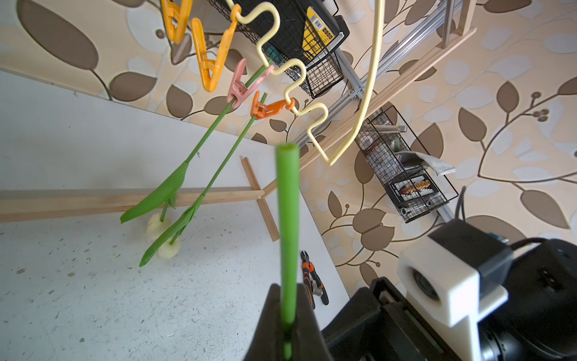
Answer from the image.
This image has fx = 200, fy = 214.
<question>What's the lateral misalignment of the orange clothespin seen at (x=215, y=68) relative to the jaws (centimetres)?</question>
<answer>Left by 7 centimetres</answer>
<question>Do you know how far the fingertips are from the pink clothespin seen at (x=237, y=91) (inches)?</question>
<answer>8 inches</answer>
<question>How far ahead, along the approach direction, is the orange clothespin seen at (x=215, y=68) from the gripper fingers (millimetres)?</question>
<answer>167 millimetres</answer>
